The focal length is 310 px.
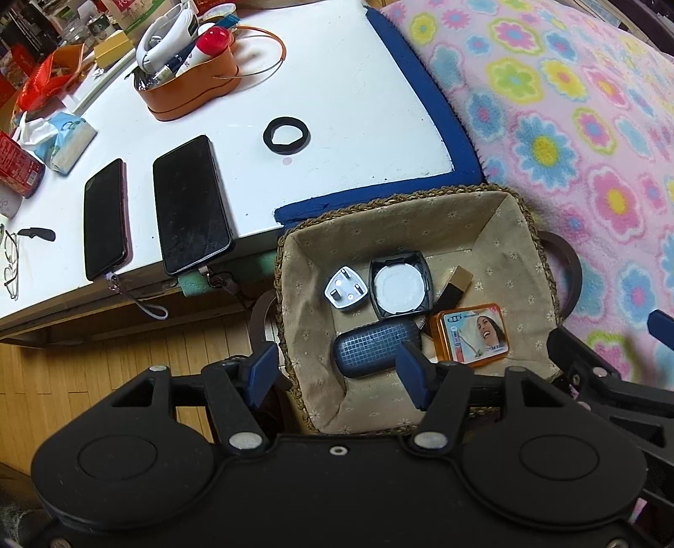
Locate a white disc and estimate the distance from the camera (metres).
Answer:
[398,289], 0.318 metres

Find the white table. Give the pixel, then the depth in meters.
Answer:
(358, 84), 0.337 meters

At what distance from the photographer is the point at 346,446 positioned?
0.060 meters

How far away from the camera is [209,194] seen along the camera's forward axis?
0.949 ft

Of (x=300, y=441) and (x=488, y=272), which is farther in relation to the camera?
(x=488, y=272)

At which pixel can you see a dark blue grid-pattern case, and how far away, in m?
(375, 348), 0.291 m

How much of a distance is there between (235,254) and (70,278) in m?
0.247

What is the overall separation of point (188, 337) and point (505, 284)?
0.548 metres

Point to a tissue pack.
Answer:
(63, 139)

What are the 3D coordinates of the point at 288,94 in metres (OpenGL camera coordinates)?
(-0.064, 0.222, -0.338)

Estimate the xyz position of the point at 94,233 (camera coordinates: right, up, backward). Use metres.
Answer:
(-0.301, 0.051, -0.296)

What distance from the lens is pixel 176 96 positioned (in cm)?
31.3

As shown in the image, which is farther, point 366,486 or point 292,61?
point 292,61

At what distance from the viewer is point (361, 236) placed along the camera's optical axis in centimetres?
28.7

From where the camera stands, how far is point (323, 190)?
29.8 centimetres

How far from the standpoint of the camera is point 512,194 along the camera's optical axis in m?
0.250

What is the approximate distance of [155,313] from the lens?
0.369 meters

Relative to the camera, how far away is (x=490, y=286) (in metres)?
0.311

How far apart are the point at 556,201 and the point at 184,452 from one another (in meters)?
0.293

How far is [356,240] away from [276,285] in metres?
0.086

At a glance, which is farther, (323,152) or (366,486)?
(323,152)

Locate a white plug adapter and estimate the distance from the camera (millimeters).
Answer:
(344, 291), 307 millimeters

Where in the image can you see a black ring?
(287, 136)
